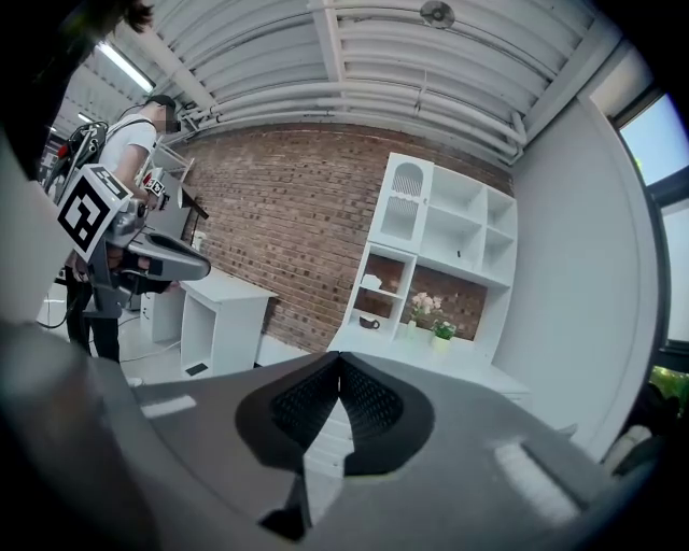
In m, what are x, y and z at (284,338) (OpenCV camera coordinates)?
(-0.469, 0.536, 1.240)

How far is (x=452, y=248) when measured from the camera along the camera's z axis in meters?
1.051

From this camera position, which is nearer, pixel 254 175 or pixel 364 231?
pixel 364 231

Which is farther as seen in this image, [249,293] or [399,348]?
[249,293]

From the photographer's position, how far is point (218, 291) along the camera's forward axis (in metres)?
0.803

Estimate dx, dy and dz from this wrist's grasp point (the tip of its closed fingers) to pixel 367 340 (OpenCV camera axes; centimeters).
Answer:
(13.5, 28.4, 66.5)

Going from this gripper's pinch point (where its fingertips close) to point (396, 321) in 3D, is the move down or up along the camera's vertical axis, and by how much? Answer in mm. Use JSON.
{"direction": "down", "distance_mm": 211}

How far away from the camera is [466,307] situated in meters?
1.081

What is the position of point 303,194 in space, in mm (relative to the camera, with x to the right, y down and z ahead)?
(-335, -681, 1303)

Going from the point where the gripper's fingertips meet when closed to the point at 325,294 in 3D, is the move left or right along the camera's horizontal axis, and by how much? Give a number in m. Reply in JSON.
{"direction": "left", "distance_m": 0.117}

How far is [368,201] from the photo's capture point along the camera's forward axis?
122.9cm

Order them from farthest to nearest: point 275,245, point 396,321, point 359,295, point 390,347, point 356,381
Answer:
1. point 275,245
2. point 359,295
3. point 396,321
4. point 390,347
5. point 356,381

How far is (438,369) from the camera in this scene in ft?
1.931

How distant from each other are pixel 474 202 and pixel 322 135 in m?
1.493

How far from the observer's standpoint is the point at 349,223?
1.237 m

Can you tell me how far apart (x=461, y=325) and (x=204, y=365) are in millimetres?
1930

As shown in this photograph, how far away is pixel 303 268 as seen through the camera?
125.9cm

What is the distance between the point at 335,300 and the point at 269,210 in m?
0.983

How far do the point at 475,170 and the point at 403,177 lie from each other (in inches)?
38.35

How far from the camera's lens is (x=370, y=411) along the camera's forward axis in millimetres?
70

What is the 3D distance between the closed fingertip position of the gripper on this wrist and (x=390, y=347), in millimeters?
764

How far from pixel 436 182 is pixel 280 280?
140.6 cm

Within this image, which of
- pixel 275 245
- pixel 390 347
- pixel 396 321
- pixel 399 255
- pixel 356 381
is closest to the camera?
pixel 356 381

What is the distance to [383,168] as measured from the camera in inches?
48.48

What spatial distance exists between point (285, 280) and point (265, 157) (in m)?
1.313

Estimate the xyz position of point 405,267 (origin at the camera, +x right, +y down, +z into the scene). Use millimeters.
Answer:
(413, -37, 1019)
